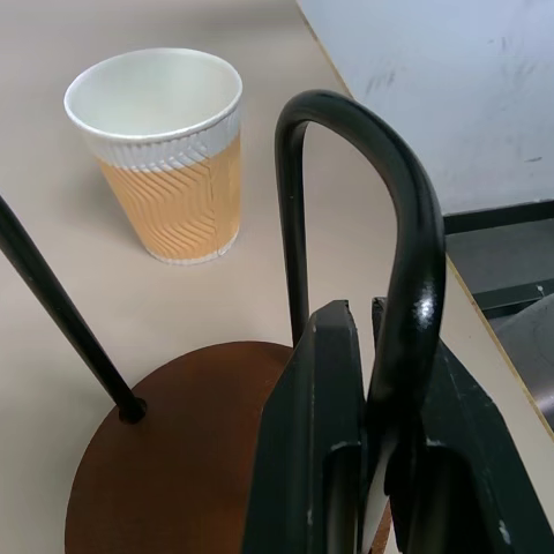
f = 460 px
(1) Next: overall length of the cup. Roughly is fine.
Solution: approximately 10 cm
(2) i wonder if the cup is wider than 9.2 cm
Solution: nope
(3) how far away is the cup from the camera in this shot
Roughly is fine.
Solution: approximately 22 cm
